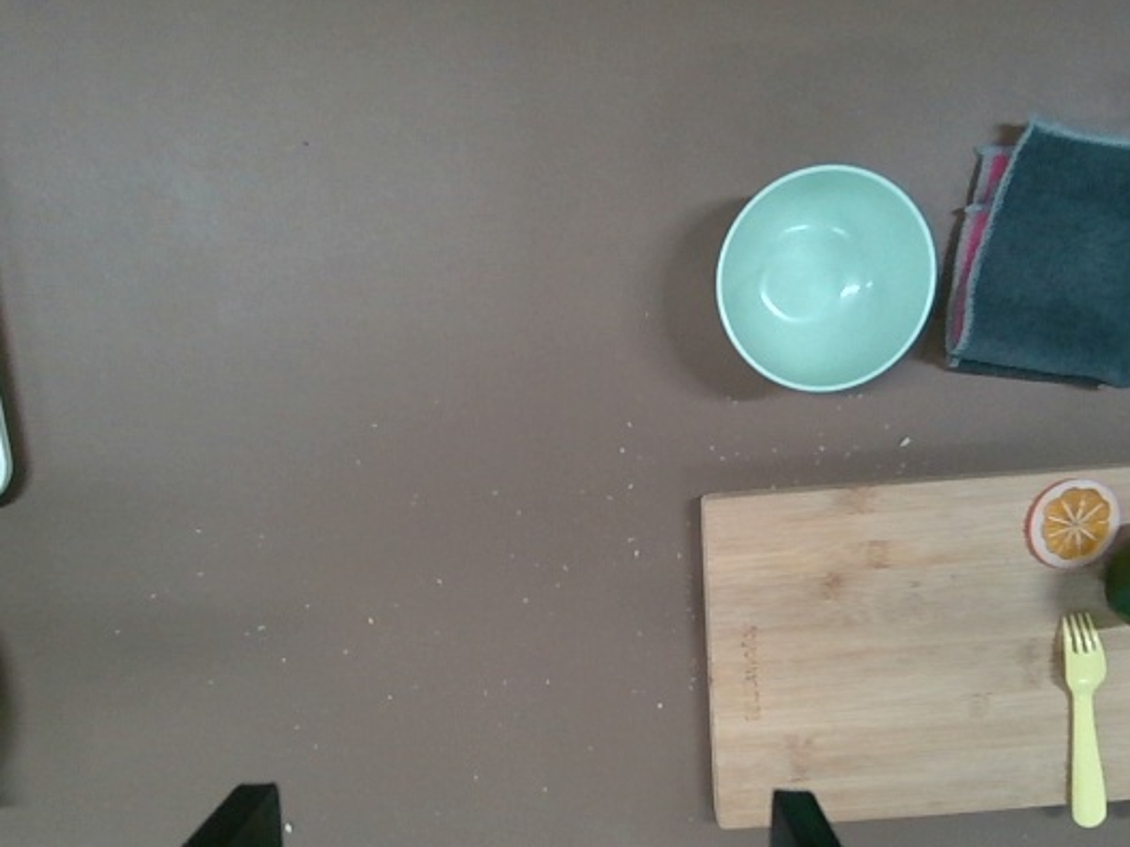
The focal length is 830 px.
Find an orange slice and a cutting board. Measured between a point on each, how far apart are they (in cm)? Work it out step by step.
Orange slice: pixel (1071, 524), depth ≈ 51.9 cm
Cutting board: pixel (886, 674), depth ≈ 54.6 cm
Offset in the image plane ≈ 14.6 cm
Depth offset = 54.6 − 51.9 = 2.7 cm
Distance = √(offset in the image plane² + depth offset²) = √(14.6² + 2.7²) = 14.8 cm
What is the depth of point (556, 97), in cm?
47.9
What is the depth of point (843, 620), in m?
0.537
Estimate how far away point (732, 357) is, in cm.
51.3
